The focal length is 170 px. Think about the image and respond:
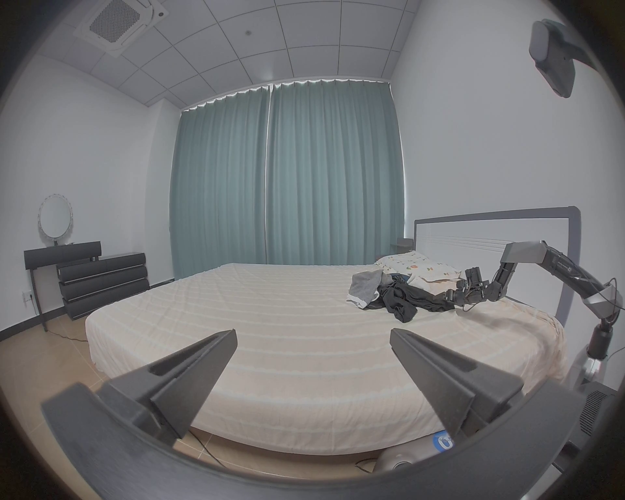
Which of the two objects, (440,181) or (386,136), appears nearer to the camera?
(440,181)

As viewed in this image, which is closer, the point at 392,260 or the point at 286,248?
the point at 392,260

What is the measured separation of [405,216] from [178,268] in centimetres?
329.3

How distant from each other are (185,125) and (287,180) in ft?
7.09

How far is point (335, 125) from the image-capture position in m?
1.83

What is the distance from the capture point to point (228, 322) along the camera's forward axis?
0.58 m

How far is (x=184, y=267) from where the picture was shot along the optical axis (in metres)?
2.21

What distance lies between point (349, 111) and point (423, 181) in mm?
1327

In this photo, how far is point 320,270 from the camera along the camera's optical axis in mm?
1501

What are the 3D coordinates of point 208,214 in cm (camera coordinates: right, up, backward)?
(-142.3, 48.2, -208.6)

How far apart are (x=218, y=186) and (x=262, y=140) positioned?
834mm

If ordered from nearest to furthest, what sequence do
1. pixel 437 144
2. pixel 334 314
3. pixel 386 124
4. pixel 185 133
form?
pixel 334 314, pixel 437 144, pixel 386 124, pixel 185 133

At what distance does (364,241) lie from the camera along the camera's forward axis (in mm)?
1976

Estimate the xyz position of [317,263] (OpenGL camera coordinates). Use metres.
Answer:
(0.067, -0.168, -2.036)

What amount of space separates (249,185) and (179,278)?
182.3 centimetres

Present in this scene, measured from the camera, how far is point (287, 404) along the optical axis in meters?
0.27

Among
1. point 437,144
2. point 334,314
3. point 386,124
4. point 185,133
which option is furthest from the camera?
point 185,133

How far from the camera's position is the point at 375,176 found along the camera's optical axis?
73.87 inches

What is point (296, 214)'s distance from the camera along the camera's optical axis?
2.00 meters

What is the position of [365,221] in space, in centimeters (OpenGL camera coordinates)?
(64.0, 33.9, -195.0)

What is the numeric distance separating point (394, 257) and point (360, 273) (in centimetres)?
77.5

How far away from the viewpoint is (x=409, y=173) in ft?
5.44
